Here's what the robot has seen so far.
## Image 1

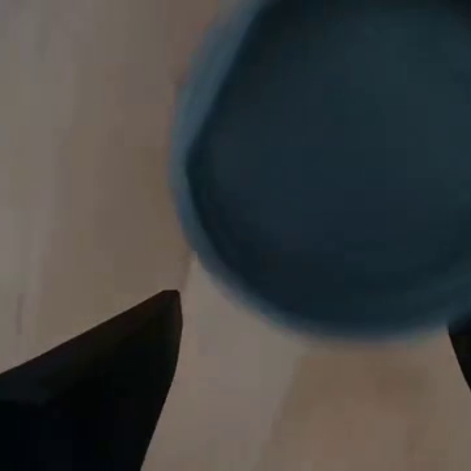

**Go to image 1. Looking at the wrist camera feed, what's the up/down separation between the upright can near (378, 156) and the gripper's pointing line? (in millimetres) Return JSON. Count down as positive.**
{"down_mm": -43}

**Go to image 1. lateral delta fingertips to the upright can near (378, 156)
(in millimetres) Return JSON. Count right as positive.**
{"right_mm": 7}

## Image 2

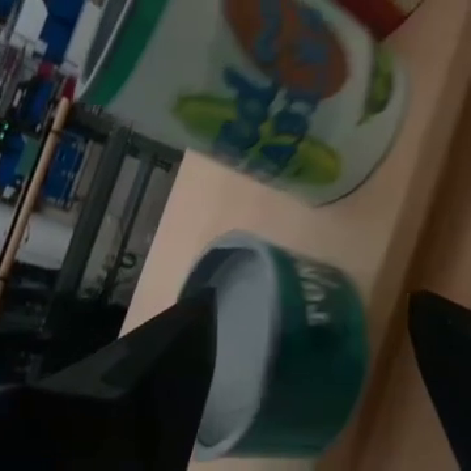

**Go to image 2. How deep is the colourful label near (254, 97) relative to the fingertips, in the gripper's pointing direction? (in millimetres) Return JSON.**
{"result_mm": 21}

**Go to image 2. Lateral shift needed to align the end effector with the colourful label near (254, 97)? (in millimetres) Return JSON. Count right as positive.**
{"right_mm": -18}

